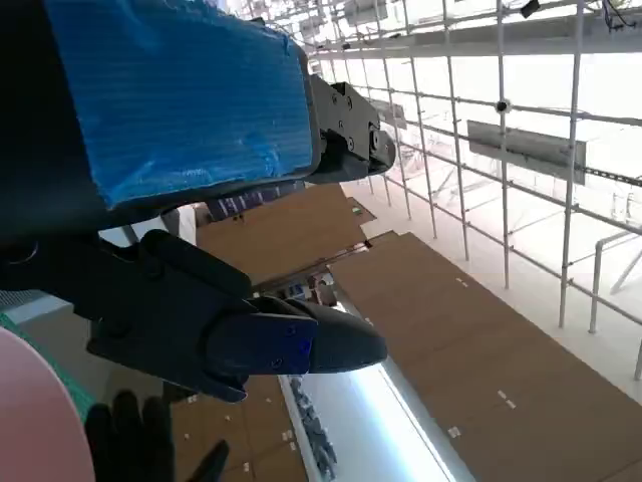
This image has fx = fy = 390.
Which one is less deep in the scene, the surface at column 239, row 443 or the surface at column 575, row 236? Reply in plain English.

The surface at column 239, row 443, I think.

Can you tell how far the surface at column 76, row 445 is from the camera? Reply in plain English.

The surface at column 76, row 445 sits about 0.3 metres away.

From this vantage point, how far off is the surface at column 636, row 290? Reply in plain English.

That's 2.8 metres.

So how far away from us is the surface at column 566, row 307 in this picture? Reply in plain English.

Roughly 3.1 metres.

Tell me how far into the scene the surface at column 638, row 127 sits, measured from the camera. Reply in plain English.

Around 2.5 metres.

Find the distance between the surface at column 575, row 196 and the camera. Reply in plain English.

Estimated at 3.2 metres.

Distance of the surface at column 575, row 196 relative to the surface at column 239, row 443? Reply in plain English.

Roughly 3.1 metres.

